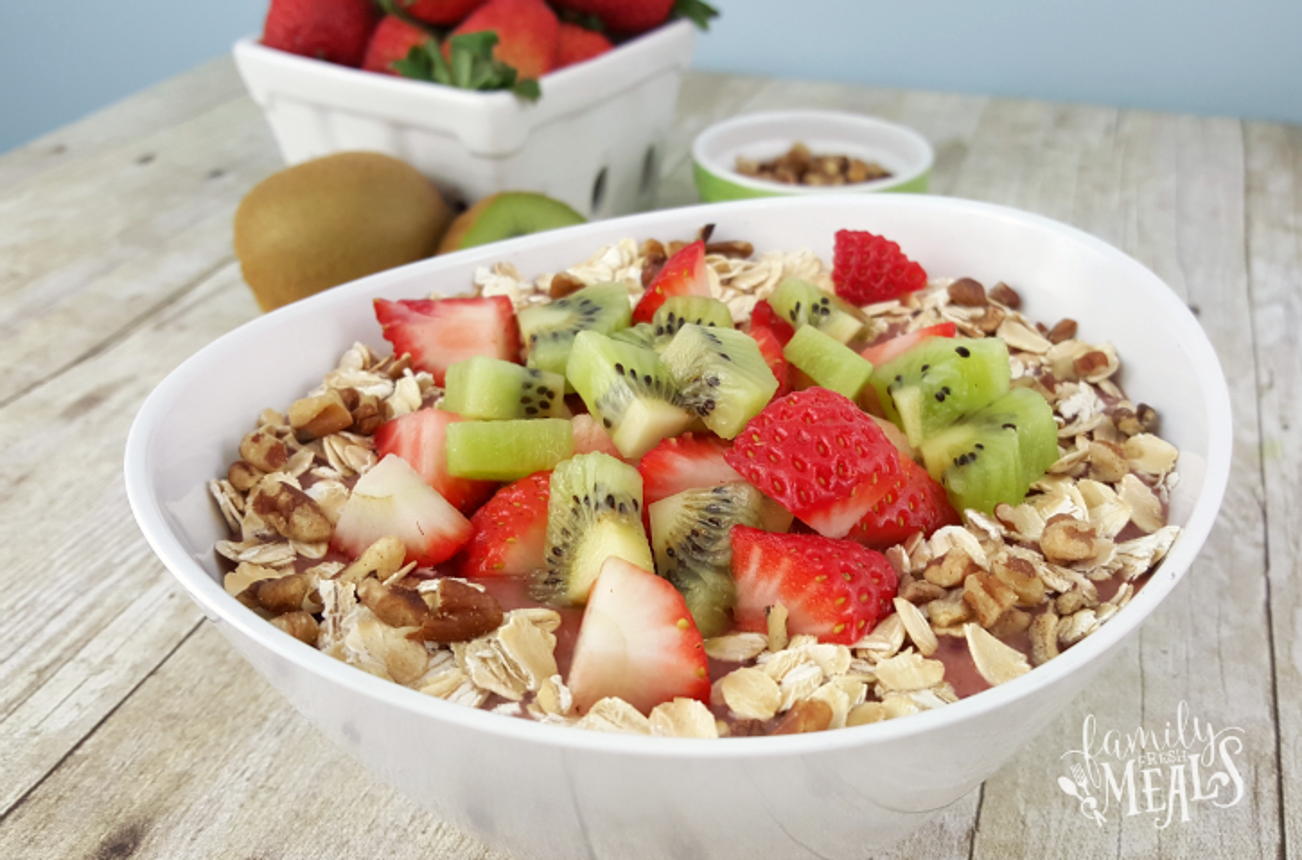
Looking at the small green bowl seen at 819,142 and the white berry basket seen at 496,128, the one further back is the small green bowl.
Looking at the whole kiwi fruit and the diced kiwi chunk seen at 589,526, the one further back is the whole kiwi fruit.
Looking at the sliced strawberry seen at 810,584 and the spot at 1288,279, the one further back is the spot at 1288,279.
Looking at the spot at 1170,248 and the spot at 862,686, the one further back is the spot at 1170,248.
